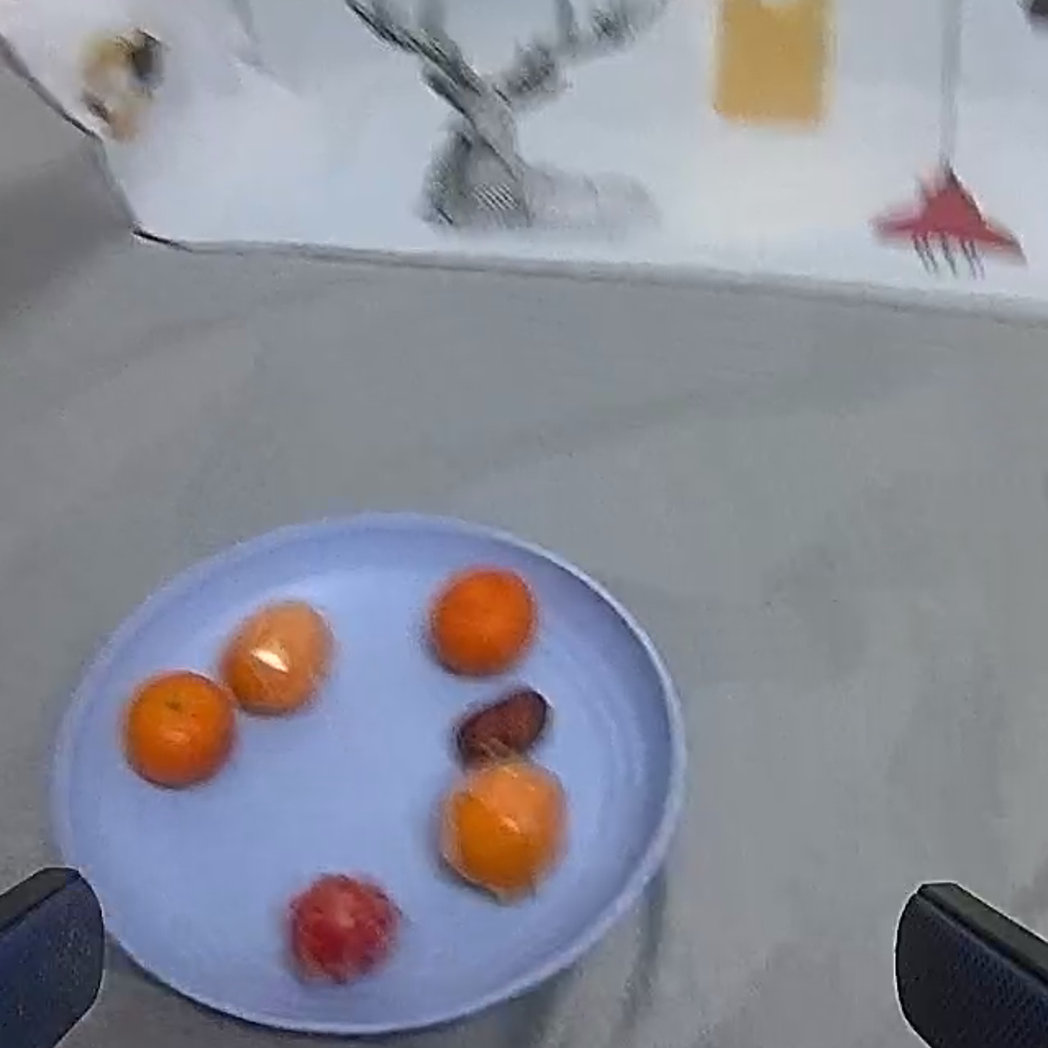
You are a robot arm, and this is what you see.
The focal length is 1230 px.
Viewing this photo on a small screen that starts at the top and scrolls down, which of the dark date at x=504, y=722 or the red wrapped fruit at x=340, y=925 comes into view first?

the dark date

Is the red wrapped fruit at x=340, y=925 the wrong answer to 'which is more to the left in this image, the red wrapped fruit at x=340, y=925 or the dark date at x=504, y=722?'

no

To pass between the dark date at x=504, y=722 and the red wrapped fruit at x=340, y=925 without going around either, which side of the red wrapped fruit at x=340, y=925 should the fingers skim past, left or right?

right

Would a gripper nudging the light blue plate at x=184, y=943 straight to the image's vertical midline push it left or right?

right

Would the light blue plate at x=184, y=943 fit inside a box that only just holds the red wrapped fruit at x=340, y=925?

no

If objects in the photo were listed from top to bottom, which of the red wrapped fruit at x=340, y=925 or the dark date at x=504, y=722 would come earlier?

the dark date

